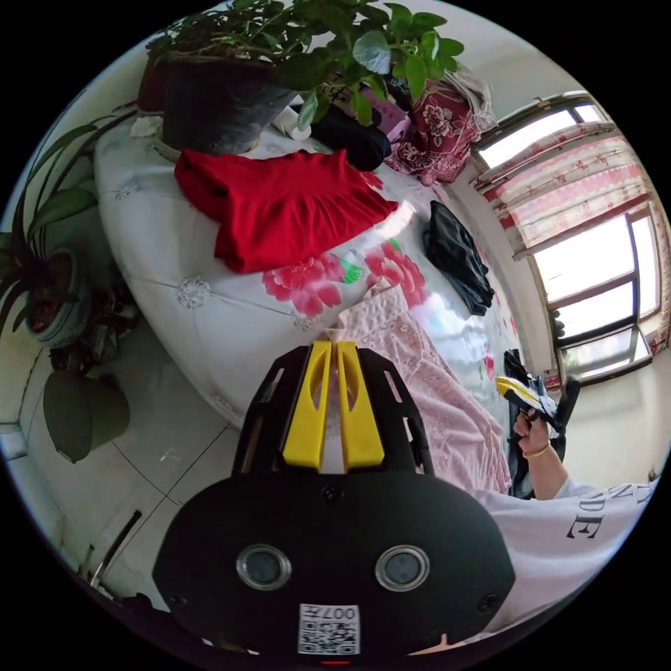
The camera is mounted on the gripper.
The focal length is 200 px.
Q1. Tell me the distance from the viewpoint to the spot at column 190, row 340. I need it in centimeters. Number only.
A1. 16

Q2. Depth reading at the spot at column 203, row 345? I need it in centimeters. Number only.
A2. 17

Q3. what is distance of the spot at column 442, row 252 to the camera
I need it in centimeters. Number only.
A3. 45

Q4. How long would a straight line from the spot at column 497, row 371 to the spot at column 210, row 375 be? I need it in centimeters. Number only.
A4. 97

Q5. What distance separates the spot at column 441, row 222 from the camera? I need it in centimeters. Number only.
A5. 47

